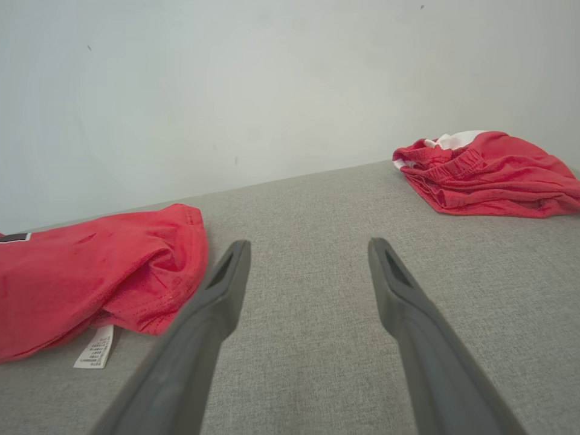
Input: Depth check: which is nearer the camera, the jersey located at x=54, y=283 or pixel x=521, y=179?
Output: the jersey located at x=54, y=283
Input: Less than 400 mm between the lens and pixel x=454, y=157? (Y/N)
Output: Y
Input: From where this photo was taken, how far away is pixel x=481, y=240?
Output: 23.5 cm
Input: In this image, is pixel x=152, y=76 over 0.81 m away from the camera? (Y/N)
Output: N
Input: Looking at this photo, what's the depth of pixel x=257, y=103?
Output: 58.8 cm
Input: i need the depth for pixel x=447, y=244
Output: 23.9 cm
